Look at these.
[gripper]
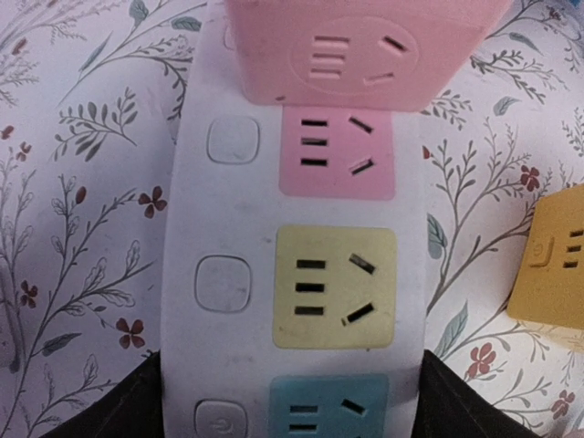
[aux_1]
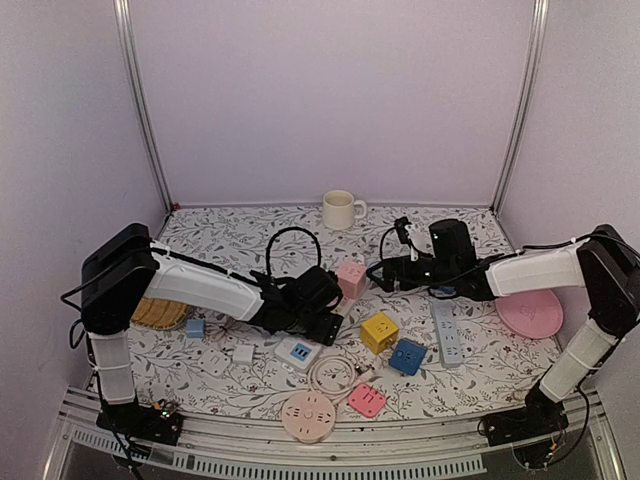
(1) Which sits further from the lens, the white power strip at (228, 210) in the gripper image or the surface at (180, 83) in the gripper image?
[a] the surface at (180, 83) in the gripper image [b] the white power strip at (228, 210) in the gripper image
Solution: [a]
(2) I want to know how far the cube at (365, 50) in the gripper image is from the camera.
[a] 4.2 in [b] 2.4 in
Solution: [b]
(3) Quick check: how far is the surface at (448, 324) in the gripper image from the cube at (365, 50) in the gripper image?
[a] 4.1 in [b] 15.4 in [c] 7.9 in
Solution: [a]
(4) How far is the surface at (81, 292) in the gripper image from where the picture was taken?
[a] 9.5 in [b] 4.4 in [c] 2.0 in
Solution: [b]
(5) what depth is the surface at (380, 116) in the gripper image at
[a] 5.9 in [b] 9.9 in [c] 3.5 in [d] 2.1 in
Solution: [c]
